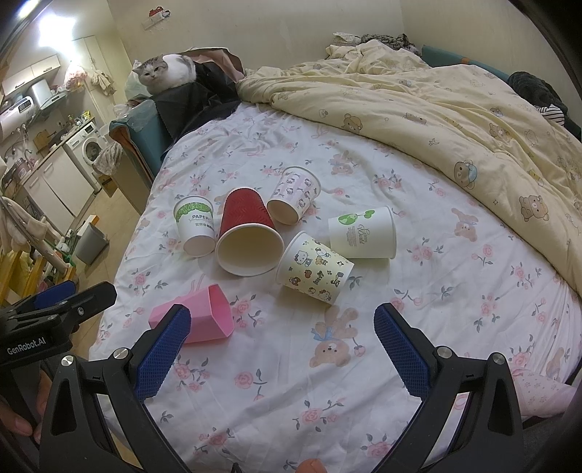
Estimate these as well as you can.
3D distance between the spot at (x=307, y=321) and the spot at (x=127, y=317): 27.4 cm
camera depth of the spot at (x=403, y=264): 26.5 cm
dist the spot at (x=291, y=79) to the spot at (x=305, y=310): 77.0 cm
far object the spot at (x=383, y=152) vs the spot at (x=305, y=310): The spot at (x=383, y=152)
